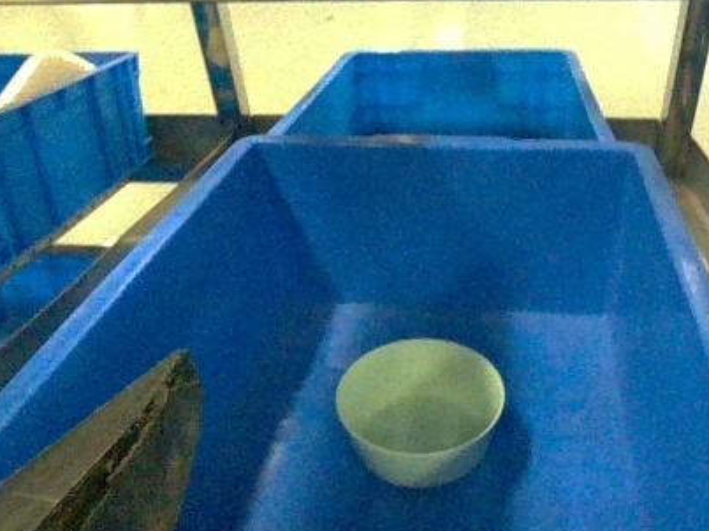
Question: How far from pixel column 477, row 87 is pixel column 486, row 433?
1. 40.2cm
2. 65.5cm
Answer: 2

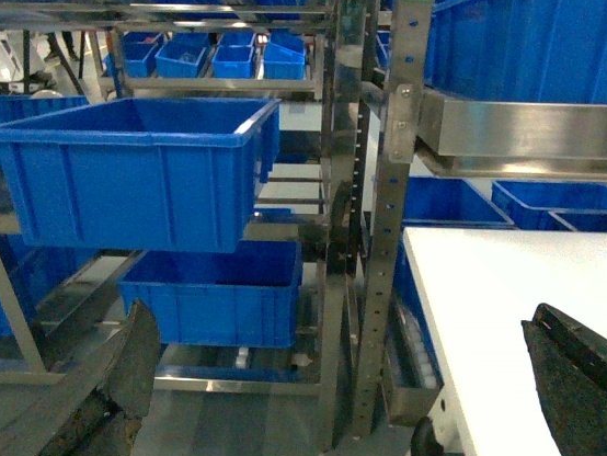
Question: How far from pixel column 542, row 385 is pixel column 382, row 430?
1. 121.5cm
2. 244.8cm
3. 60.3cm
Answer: 1

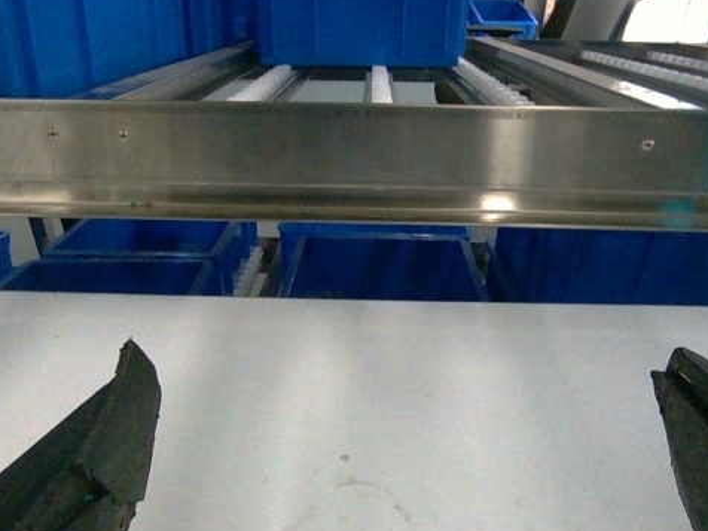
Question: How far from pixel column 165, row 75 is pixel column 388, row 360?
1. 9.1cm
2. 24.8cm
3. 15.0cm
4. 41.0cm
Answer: 4

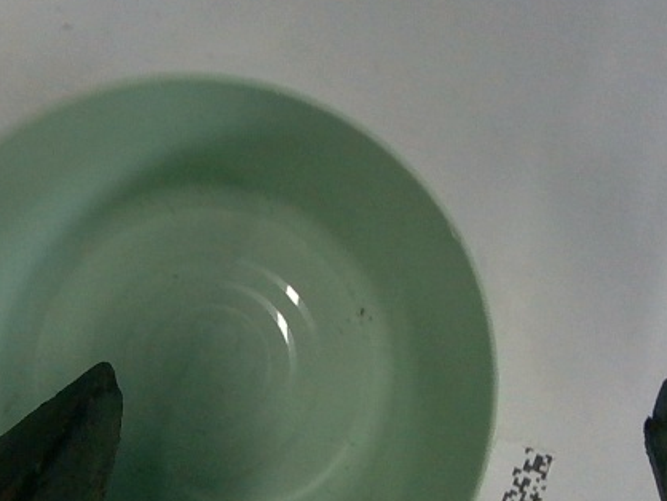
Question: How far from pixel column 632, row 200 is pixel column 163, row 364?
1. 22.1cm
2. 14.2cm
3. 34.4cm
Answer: 2

